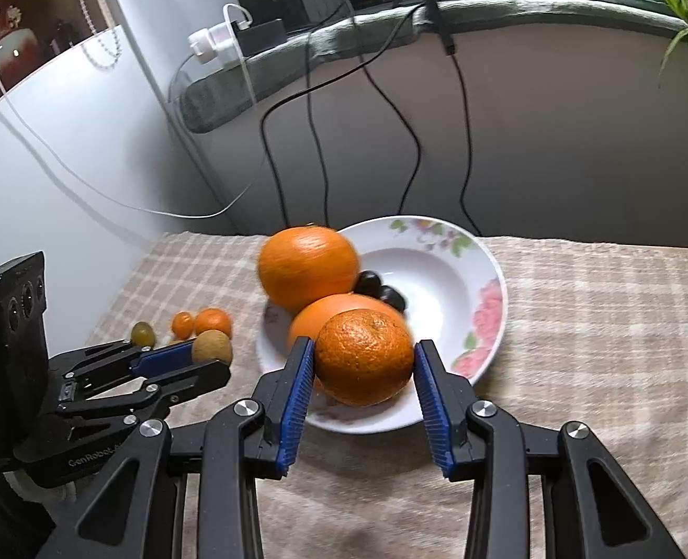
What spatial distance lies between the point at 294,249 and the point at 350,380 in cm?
11.4

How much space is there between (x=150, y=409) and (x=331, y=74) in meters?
0.365

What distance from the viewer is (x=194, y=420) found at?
237mm

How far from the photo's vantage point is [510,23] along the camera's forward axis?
0.198 m

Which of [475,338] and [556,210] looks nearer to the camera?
[475,338]

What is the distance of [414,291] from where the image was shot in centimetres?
24.3

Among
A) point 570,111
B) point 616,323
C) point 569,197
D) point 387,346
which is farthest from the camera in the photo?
point 569,197

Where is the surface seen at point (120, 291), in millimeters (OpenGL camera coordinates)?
(-367, -23, -434)

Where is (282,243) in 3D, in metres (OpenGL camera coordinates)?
(-0.041, 0.024, -0.210)

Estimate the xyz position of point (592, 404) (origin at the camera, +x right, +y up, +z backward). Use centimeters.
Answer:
(15.0, -7.9, -14.2)

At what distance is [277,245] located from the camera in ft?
0.691

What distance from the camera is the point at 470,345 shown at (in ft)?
0.593

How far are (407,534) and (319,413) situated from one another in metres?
0.091

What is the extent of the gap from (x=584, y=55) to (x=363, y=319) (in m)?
0.327

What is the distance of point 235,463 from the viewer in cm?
5.9

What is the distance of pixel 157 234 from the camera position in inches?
19.86

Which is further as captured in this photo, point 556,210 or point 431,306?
point 556,210

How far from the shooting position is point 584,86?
0.691 ft

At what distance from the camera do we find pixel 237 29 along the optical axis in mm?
345

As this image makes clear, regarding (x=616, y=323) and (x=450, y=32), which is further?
(x=450, y=32)

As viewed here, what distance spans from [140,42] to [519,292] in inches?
26.39

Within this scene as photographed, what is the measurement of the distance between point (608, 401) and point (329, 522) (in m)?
0.185

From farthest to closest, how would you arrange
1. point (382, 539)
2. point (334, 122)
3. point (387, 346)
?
point (334, 122) → point (382, 539) → point (387, 346)
